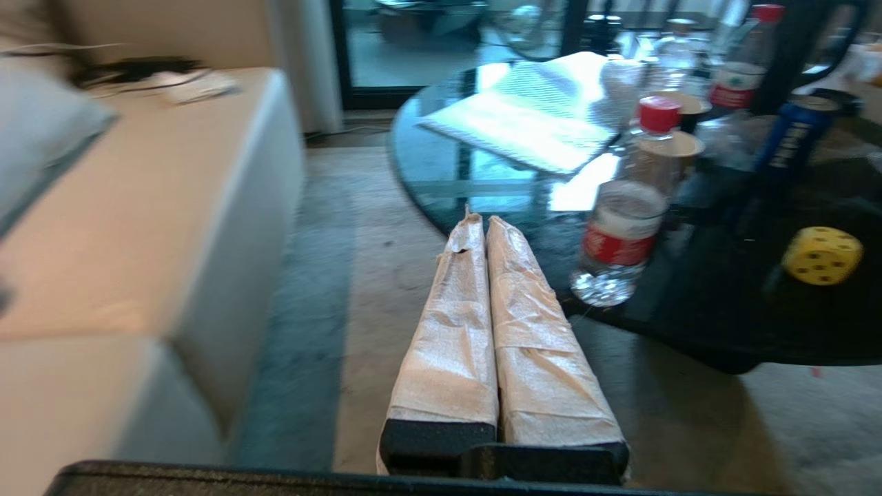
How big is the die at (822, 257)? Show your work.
Actual size ≈ 6.9 cm
Edge pixels: (809, 284), (836, 229)
Apparent size = √((836 - 809)² + (284 - 229)²) = 61 px
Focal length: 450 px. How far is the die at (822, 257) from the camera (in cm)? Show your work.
Depth = focal length · actual size / apparent size = 450 · 6.9 / 61 = 50.9 cm
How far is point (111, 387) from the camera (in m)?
0.415
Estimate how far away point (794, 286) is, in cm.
51.2
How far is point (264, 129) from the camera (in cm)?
84.1
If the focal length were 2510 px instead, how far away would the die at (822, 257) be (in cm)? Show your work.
Depth = focal length · actual size / apparent size = 2510 · 6.9 / 61 = 283.9 cm
